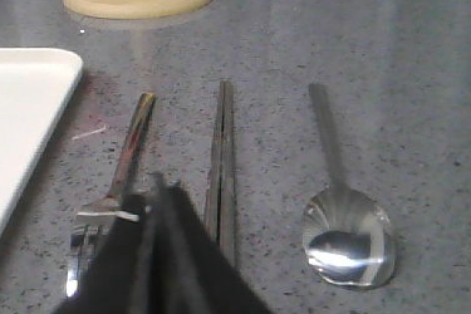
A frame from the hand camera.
**Question:** After turning the picture upside down, would the silver fork seen at (126, 162) end up nearer the bottom edge than the long-handled spoon seen at (346, 229)?
**Answer:** Yes.

**Question:** Which side of the long-handled spoon seen at (346, 229), right or left in the image, would need padding to protect it from a sideways knock against the silver fork seen at (126, 162)?
**Answer:** Left.

**Question:** In OpenGL-style texture coordinates with v = 0 at the bottom of the image, which has the greater v, the silver fork seen at (126, 162) or the long-handled spoon seen at (346, 229)?
**Answer:** The silver fork.

**Question:** If only the long-handled spoon seen at (346, 229) can be moved, which way, left or right, should it go in the camera image to line up with the gripper?
**Answer:** Left.

